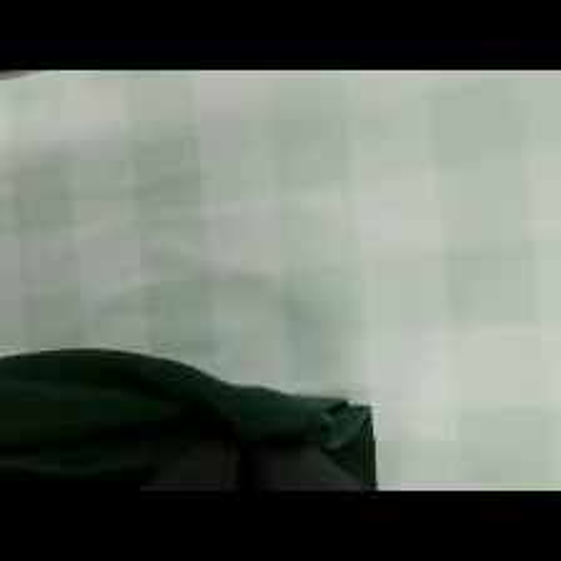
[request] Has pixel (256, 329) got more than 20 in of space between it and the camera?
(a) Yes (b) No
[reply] b
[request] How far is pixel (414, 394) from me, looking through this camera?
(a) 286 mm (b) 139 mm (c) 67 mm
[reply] a
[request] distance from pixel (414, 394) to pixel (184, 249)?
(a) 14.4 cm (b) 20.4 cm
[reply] a
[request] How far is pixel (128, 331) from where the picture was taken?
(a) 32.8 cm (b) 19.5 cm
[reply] a
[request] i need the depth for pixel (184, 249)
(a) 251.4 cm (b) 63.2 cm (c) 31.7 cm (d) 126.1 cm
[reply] c
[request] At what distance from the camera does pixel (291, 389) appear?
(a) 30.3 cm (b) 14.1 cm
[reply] a
